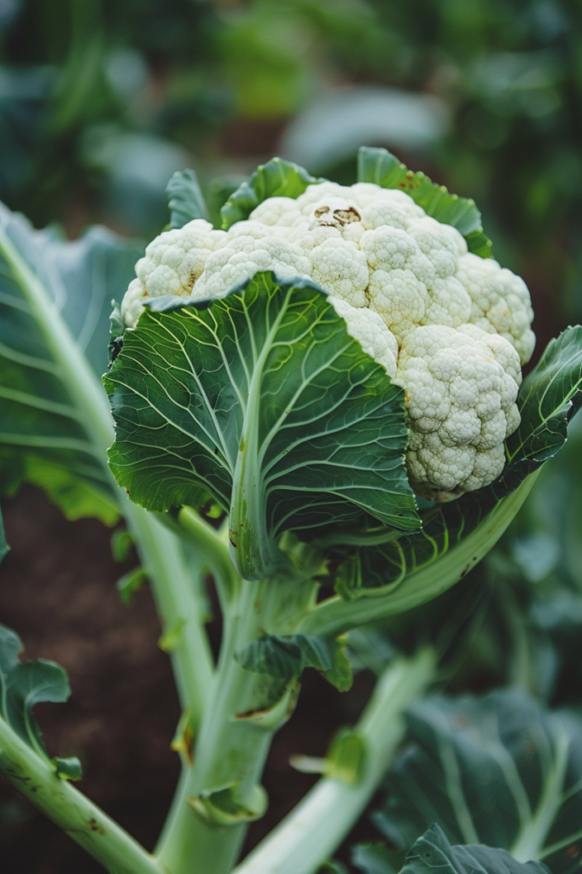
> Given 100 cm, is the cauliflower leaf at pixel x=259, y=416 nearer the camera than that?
Yes
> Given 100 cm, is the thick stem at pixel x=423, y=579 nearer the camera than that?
Yes
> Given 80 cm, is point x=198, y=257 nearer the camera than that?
Yes
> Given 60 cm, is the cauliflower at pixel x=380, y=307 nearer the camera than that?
Yes
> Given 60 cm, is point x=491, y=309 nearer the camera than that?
Yes
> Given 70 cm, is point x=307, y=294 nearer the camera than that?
Yes
